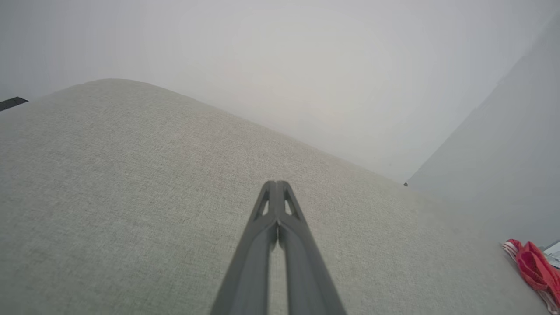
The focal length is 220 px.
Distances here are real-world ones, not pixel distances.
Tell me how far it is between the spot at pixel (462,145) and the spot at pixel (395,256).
Measured point to point, the spot at pixel (462,145) and the spot at pixel (395,256) are 561 mm apart.

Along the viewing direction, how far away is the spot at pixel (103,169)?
The image puts the spot at pixel (103,169) at a depth of 214 mm.

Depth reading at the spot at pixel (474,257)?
Along the camera's viewing axis, the spot at pixel (474,257) is 339 mm out.

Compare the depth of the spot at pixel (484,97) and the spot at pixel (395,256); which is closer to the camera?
Looking at the spot at pixel (484,97) and the spot at pixel (395,256), the camera sits closer to the spot at pixel (395,256).

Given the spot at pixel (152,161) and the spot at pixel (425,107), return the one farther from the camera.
When the spot at pixel (152,161) and the spot at pixel (425,107) are compared by camera distance, the farther is the spot at pixel (425,107).

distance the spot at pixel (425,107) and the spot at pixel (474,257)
Measured point to point, the spot at pixel (425,107) and the spot at pixel (474,257) are 424 mm apart.

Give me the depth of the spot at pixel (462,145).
Looking through the camera, the spot at pixel (462,145) is about 631 mm away.

